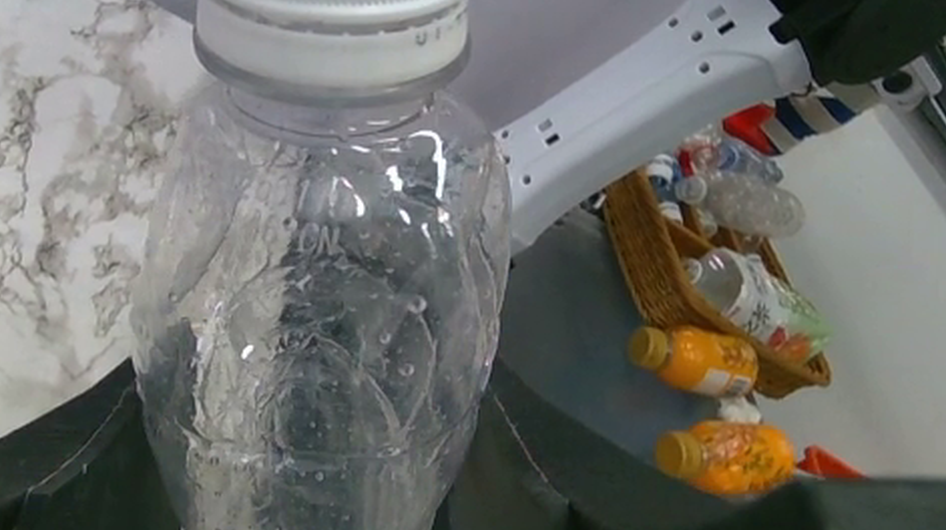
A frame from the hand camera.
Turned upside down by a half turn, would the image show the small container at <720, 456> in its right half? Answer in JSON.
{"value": "no"}
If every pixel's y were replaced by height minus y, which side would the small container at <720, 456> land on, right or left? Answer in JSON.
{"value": "right"}
